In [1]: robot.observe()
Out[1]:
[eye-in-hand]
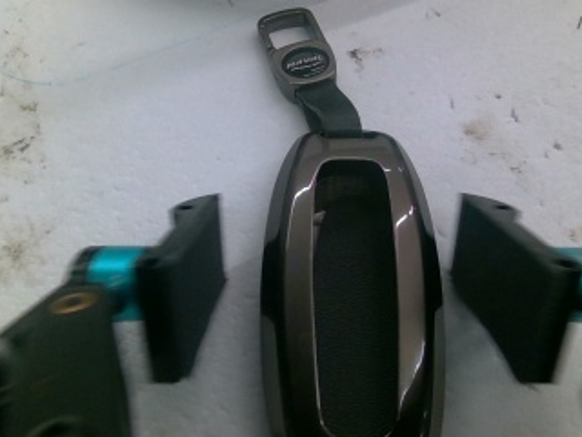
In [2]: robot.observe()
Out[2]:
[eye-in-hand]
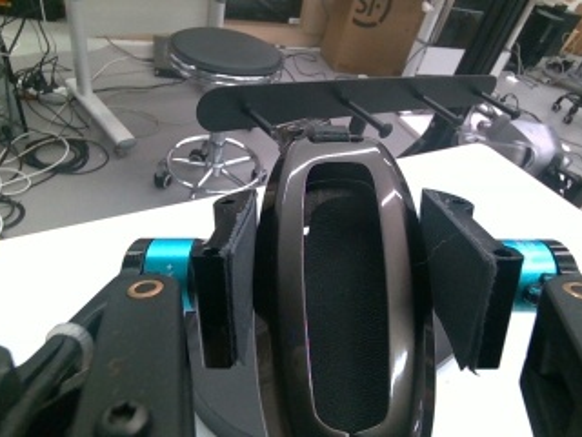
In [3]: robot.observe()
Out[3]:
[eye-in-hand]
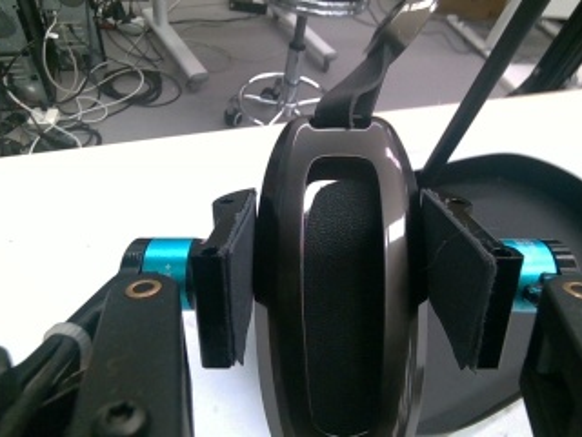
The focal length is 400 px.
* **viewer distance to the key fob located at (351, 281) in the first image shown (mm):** 85
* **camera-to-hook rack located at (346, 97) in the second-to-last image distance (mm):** 243
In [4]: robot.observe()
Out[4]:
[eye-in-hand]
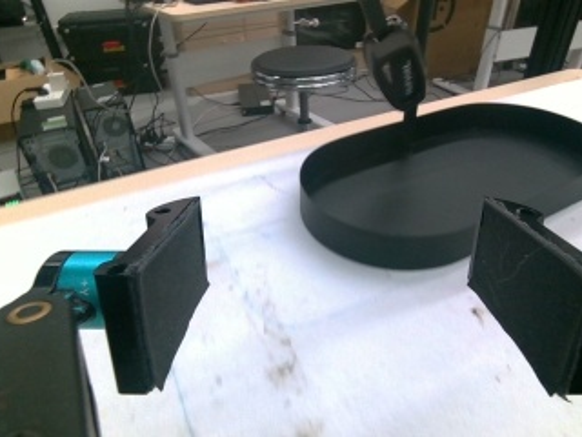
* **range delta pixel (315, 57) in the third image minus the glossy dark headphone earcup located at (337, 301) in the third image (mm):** 1615
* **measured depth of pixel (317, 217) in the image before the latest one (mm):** 106
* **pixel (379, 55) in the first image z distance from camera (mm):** 144
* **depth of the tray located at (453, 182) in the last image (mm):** 350
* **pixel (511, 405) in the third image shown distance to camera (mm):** 221
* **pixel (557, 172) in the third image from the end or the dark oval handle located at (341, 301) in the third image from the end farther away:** pixel (557, 172) in the third image from the end
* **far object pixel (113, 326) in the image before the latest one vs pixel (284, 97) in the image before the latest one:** pixel (284, 97) in the image before the latest one
